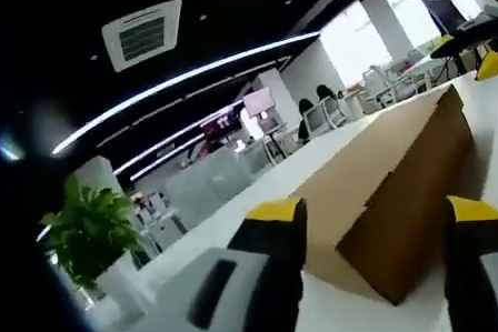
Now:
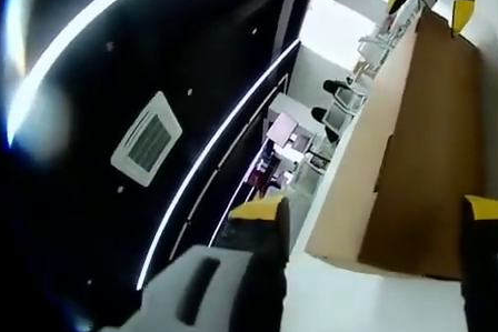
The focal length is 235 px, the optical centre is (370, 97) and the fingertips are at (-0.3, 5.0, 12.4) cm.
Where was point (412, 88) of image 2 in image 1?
[418, 144]
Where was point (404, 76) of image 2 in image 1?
[416, 132]
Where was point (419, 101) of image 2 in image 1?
[418, 156]
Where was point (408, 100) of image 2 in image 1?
[412, 151]
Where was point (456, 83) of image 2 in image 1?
[445, 156]
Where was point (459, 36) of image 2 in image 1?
[463, 116]
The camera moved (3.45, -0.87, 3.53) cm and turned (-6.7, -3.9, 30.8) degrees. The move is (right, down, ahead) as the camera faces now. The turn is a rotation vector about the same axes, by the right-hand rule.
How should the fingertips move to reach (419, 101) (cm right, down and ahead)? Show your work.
In image 1: (418, 156)
Lens distortion: small
With the camera's turn undone = (418, 156) rotated by (6.7, 3.9, -30.8) degrees = (450, 93)
Shift in x = 450 − 419 = 31 px
Pixels from centre = 450 − 370 = 80 px
Depth = (focal length × move right − pixels from centre × move ahead) ÷ shift = (235 × 3.45 − 80 × 3.53) ÷ 31 = (810.75 − 282.4) ÷ 31 = 528.35 ÷ 31 = 17.0 cm
Right of the camera = (x − centre x) × depth ÷ focal length = (419 − 370) × 17.0 ÷ 235 = 3.5 cm
Down from the camera = (y − centre y) × depth ÷ focal length = (101 − 97) × 17.0 ÷ 235 = 0.3 cm
Offset = (right, down, depth) − fingertips = (3.5, 0.3, 17.0) − (-0.3, 5.0, 12.4) = (3.8, -4.7, 4.6) cm
Between the fingers? no
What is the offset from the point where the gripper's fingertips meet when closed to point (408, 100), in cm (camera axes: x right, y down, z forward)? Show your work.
In image 1: (412, 151)
Lens distortion: small
With the camera's turn undone = (412, 151) rotated by (6.7, 3.9, -30.8) degrees = (442, 91)
Shift in x = 442 − 408 = 34 px
Pixels from centre = 442 − 370 = 72 px
Depth = (focal length × move right − pixels from centre × move ahead) ÷ shift = (235 × 3.45 − 72 × 3.53) ÷ 34 = (810.75 − 254.16) ÷ 34 = 556.59 ÷ 34 = 16.4 cm
Right of the camera = (x − centre x) × depth ÷ focal length = (408 − 370) × 16.4 ÷ 235 = 2.7 cm
Down from the camera = (y − centre y) × depth ÷ focal length = (100 − 97) × 16.4 ÷ 235 = 0.2 cm
Offset = (right, down, depth) − fingertips = (2.7, 0.2, 16.4) − (-0.3, 5.0, 12.4) = (3.0, -4.8, 4.0) cm
Between the fingers? no
